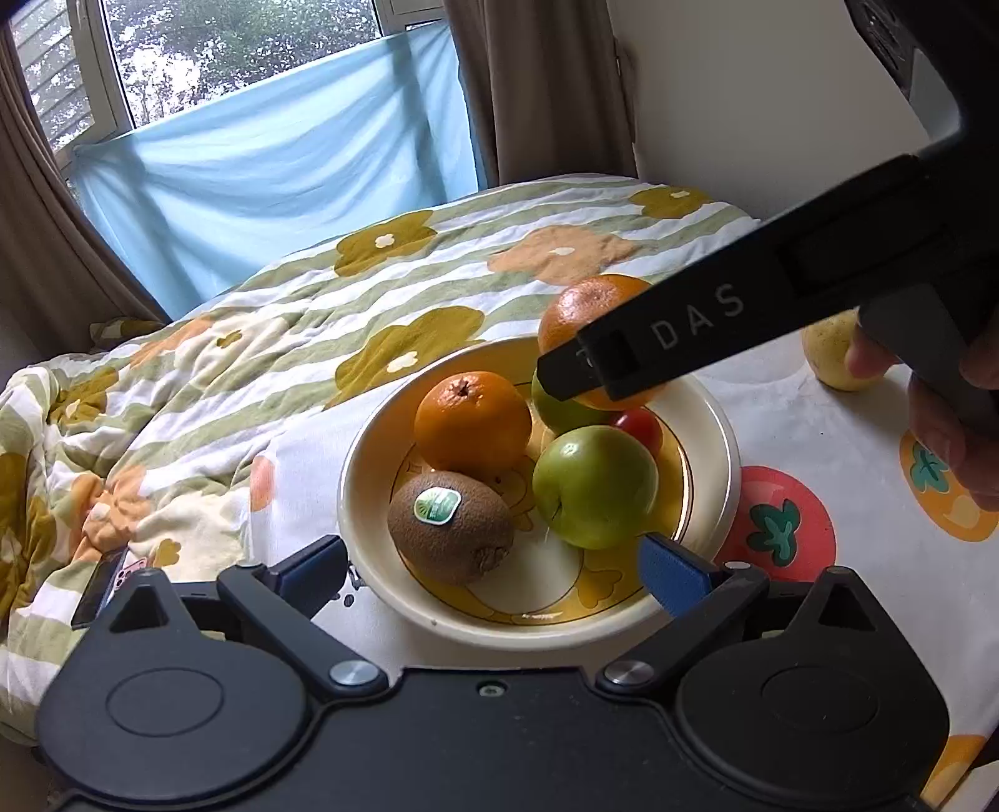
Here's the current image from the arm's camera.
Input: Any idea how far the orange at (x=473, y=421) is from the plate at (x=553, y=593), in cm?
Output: 9.0 cm.
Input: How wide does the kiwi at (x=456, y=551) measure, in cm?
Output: 5.6 cm.
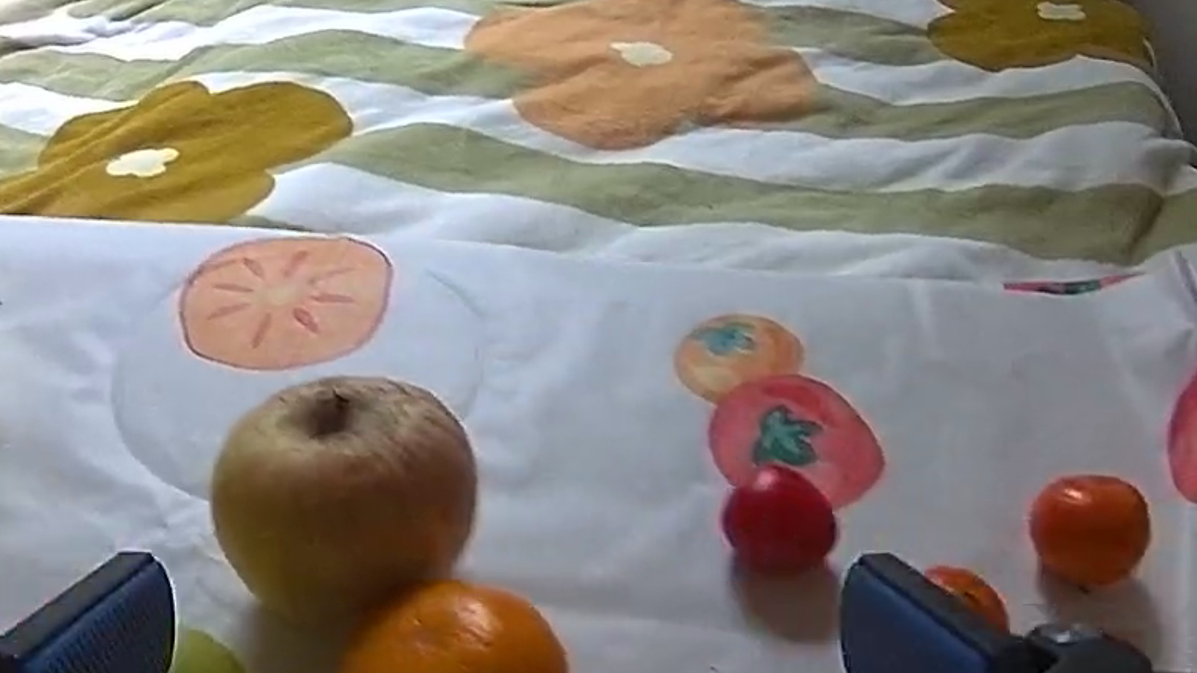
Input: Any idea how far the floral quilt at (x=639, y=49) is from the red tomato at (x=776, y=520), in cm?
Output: 67.7 cm.
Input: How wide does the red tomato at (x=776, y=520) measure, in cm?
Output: 3.2 cm.
